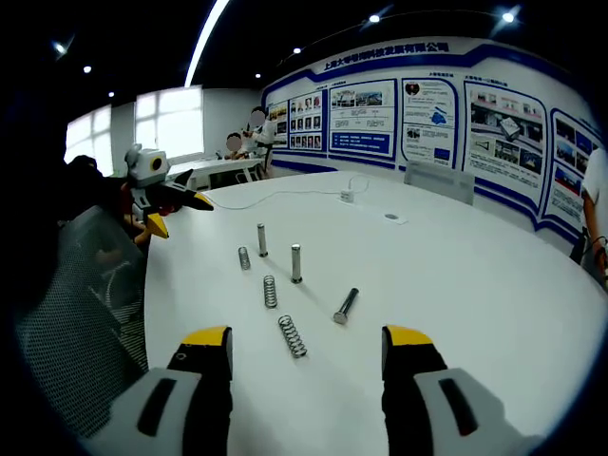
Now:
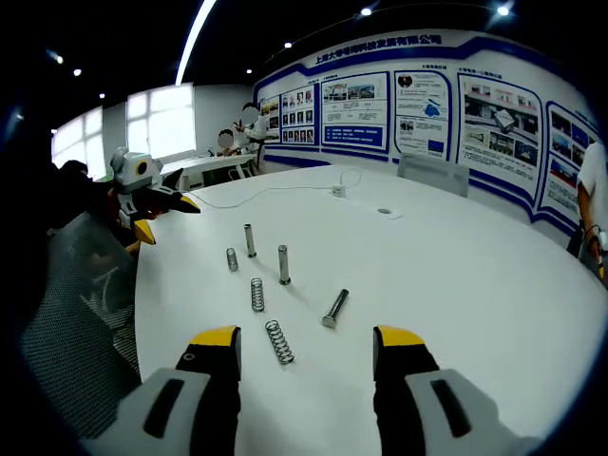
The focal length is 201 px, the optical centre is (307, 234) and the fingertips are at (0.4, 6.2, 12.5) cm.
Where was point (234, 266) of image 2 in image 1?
[246, 264]
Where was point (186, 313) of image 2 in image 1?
[196, 311]
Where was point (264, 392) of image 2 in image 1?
[275, 387]
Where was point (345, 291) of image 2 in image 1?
[355, 289]
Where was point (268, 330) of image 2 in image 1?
[281, 325]
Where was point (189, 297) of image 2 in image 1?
[200, 294]
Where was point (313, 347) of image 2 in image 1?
[325, 342]
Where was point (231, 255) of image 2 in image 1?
[243, 253]
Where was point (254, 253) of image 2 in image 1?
[265, 252]
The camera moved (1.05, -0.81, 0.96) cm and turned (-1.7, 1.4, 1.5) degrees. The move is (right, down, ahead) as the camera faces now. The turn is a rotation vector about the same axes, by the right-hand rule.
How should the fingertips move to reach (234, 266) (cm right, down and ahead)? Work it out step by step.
Same point in image 1: (246, 264)
Lens distortion: small
With the camera's turn undone = (246, 264) rotated by (1.7, -1.4, -1.5) degrees = (242, 260)
Disparity in x = 242 - 234 = 8 px, too small to triangulate
Depth by eye ~ 29.9 cm
Right of the camera ~ -11.6 cm
Down from the camera ~ 5.0 cm
From the fingertips = (right, down, depth) - fingertips = (-11.6, 5.0, 29.9) - (0.4, 6.2, 12.5) = (-12.0, -1.2, 17.4) cm
Is that point where the fingertips would close? no
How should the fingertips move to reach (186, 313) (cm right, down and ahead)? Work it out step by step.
Same point in image 1: (196, 311)
Lens distortion: too large to triangulate
Depth by eye ~ 21.4 cm
Right of the camera ~ -15.9 cm
Down from the camera ~ 10.5 cm
From the fingertips = (right, down, depth) - fingertips = (-15.9, 10.5, 21.4) - (0.4, 6.2, 12.5) = (-16.3, 4.3, 8.9) cm
Is that point where the fingertips would close? no
